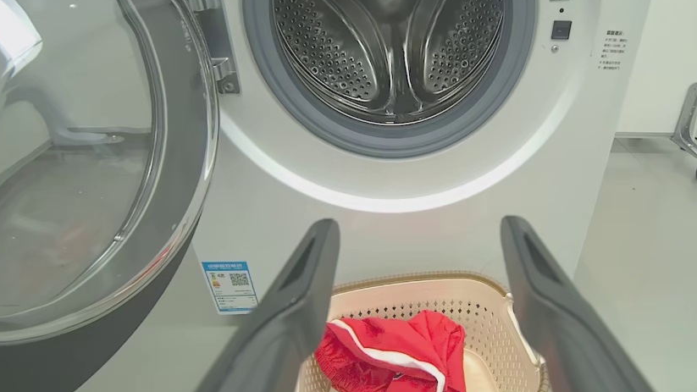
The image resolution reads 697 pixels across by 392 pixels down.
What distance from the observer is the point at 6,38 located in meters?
0.24

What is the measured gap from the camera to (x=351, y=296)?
544mm

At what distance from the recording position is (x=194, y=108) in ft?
1.12

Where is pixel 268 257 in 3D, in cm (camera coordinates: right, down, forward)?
(-10.7, 8.4, 60.0)

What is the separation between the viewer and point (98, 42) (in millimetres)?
299

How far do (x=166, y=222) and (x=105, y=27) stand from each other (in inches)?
5.70

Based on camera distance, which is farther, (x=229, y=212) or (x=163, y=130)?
(x=229, y=212)

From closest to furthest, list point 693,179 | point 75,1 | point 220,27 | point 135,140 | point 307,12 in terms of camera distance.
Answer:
point 75,1, point 135,140, point 220,27, point 307,12, point 693,179

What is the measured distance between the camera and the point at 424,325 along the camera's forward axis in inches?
20.32

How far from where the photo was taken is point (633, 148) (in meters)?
1.11

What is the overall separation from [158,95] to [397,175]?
0.944ft

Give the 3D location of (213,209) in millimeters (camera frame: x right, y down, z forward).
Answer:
(-169, 16, 558)

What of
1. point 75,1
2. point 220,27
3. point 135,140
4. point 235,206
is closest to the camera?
point 75,1

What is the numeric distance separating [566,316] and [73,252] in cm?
33.5

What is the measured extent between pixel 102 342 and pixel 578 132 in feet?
1.70

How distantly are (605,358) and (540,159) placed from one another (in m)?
0.48

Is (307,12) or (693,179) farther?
(693,179)

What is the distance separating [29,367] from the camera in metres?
0.31

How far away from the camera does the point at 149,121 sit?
363 millimetres

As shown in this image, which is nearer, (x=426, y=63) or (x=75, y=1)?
(x=75, y=1)

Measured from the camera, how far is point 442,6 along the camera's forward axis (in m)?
0.69

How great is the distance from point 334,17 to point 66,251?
0.59 m

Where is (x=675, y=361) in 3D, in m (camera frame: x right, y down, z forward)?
(0.478, 0.247, 0.561)
